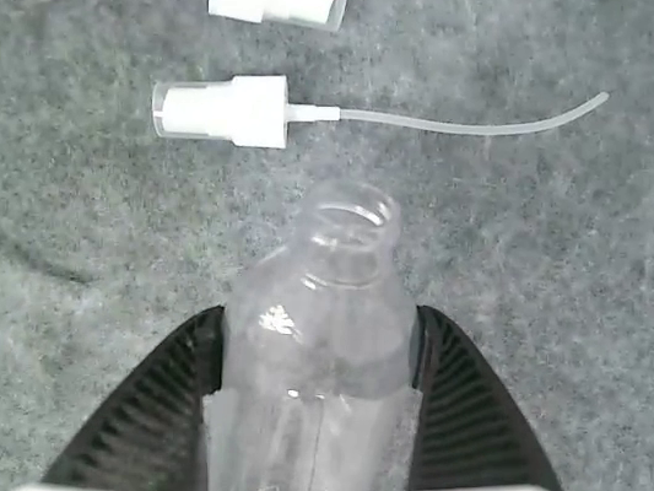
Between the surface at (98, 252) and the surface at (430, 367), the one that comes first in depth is the surface at (430, 367).
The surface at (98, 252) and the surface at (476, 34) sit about 6.2 inches from each other.
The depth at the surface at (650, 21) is 7.8 inches.
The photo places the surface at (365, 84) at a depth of 7.8 inches.
